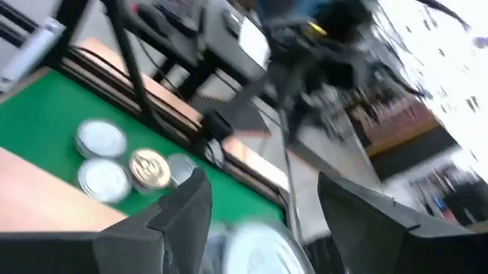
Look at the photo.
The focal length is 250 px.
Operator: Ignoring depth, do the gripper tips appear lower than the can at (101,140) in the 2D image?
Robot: Yes.
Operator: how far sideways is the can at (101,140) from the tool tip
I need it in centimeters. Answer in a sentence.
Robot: The lateral move that lines the hand up with the can at (101,140) is 28.5 cm left.
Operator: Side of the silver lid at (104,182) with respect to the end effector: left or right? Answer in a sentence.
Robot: To center on the silver lid at (104,182), the arm must translate left.
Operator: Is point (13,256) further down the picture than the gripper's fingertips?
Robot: Yes.
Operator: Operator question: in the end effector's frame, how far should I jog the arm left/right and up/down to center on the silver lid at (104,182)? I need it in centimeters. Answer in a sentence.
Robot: To center the silver lid at (104,182) on the tool axis, the gripper moves 25.6 cm left and 16.1 cm down.
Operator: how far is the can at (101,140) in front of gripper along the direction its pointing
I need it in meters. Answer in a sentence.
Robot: For the fingertips to be even with the can at (101,140), the arm must advance 0.331 m.
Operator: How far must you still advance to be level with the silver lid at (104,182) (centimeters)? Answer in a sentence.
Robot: To be level with the silver lid at (104,182), the gripper must still advance 26.8 cm.
